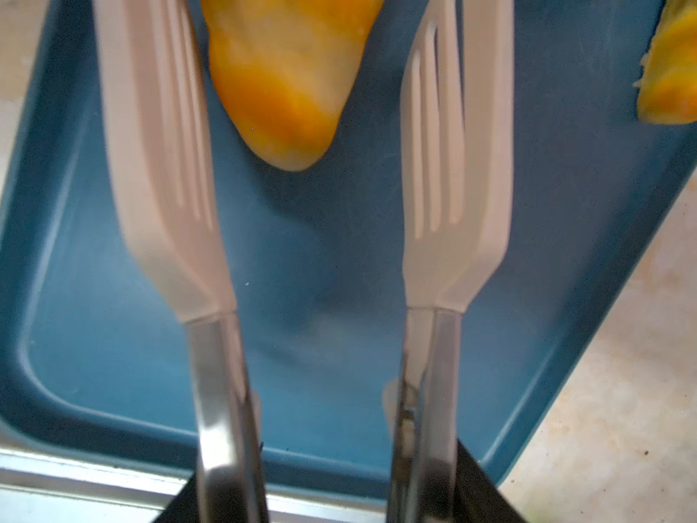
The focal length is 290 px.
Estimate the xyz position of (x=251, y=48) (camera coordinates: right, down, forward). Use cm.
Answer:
(-2.7, -5.4, 7.7)

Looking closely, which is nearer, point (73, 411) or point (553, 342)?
point (73, 411)

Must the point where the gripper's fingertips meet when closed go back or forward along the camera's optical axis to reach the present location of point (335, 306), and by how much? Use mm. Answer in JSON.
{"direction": "forward", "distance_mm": 42}

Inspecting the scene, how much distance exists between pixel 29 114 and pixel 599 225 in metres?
0.249

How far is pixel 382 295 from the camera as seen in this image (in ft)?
0.465

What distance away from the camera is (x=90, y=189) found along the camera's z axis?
9.9 centimetres

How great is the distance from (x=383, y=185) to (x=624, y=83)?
0.421 feet

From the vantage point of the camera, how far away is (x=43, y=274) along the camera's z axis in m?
0.102

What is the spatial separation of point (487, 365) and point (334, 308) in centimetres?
9.9

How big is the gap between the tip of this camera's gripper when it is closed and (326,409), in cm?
6.1

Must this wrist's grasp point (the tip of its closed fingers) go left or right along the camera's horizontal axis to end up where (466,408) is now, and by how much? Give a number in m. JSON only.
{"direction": "right", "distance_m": 0.075}

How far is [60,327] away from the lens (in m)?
0.108

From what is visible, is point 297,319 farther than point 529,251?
No

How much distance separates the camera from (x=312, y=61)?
81 millimetres

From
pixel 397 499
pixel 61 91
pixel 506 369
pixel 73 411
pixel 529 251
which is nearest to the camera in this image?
pixel 397 499

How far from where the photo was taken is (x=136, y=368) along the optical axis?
0.394 ft

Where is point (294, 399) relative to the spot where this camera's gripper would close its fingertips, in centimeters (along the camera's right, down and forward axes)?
(-2.0, 1.5, 5.0)

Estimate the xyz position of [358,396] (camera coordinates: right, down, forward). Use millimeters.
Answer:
(5, 66, 155)

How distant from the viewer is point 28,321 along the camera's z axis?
105mm

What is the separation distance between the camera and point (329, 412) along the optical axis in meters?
0.153

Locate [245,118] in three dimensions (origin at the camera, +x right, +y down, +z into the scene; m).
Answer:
(-0.031, -0.040, 0.086)

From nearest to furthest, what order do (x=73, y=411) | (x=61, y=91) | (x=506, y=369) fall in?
(x=61, y=91) → (x=73, y=411) → (x=506, y=369)

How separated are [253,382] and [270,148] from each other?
0.327 ft

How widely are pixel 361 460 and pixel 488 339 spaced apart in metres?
0.096

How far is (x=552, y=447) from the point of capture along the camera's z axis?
0.219 metres

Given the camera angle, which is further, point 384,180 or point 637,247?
point 637,247
